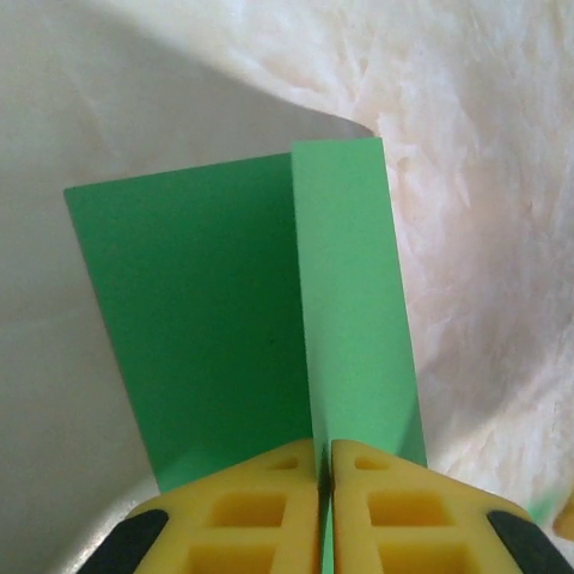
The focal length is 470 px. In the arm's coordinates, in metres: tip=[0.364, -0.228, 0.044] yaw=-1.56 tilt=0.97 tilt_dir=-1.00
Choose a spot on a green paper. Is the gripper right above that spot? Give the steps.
Green paper: at (189, 250)
Going straight down, the gripper lands at: (257, 441)
Offset right in the image ~ -0.018 m
Offset up in the image ~ 0.042 m
Image right, in the arm's axes = (cos(yaw), sin(yaw)) = (cos(-1.56), sin(-1.56)) = (0.011, -1.000)
Image up, in the arm's axes = (-sin(yaw), cos(yaw)) = (1.000, 0.011)
Move = offset right * image right + offset up * image up = -0.018 * (0.011, -1.000) + 0.042 * (1.000, 0.011) = (0.042, 0.018) m
New position = tip + move = (0.364, -0.228) + (0.042, 0.018) = (0.406, -0.210) m
Length of the move = sqrt(0.042**2 + 0.018**2) = 0.046 m
Lined up (within 0.02 m)? 0.046 >= 0.02, so no
